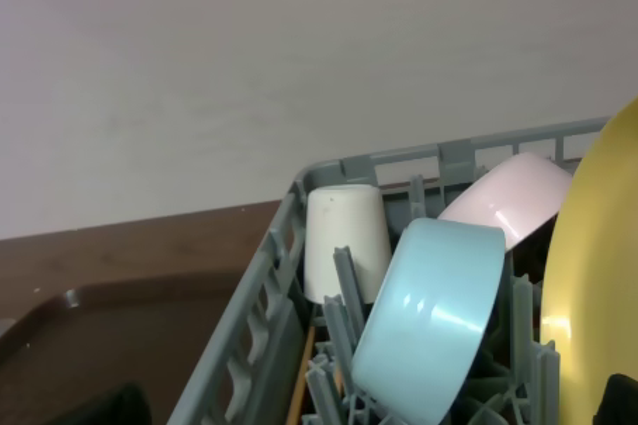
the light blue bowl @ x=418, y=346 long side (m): 0.099
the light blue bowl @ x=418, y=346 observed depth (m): 0.205
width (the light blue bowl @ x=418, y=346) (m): 0.051
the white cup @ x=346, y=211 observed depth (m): 0.330
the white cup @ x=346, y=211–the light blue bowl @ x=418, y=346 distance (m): 0.148
